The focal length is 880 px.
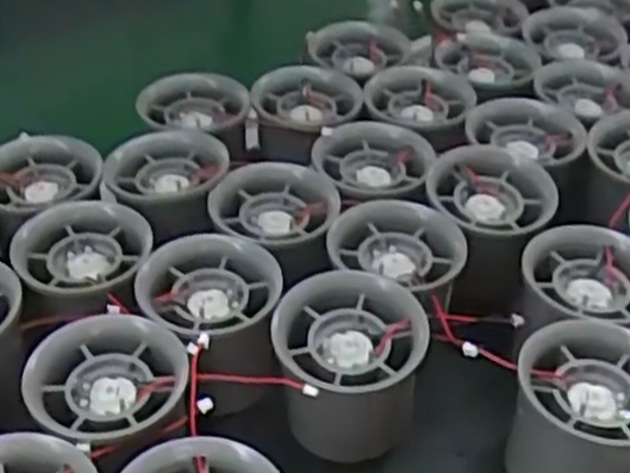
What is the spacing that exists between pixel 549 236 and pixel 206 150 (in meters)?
0.160

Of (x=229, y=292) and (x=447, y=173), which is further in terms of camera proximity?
(x=447, y=173)

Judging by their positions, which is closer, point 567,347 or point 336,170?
point 567,347

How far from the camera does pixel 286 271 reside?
1.148 feet

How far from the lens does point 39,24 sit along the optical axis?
130.9cm

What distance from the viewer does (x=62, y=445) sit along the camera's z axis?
28.3cm

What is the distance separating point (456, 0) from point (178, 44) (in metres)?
0.868

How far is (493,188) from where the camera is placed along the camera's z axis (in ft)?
1.340

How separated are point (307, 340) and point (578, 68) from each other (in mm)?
258

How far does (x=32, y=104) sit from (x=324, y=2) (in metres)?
0.568

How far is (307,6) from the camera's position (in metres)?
1.235

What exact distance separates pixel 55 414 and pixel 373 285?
0.127 metres

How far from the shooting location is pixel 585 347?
1.081 feet

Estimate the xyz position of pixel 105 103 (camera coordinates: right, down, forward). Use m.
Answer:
(-0.356, -0.227, 1.498)

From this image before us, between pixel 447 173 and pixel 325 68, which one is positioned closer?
pixel 447 173

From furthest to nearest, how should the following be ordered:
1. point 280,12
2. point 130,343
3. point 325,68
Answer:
point 280,12 → point 325,68 → point 130,343

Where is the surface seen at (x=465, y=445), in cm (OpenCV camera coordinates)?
(5.9, 8.3, 35.0)

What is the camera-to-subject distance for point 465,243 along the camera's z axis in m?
0.360

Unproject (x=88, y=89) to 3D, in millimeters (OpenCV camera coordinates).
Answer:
(-374, -242, 1456)

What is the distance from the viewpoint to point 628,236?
371 millimetres

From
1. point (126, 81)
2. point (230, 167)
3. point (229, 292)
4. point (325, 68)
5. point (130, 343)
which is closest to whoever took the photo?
point (130, 343)

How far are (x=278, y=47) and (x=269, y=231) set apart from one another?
1.009 m

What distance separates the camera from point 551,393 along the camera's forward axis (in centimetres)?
31.6
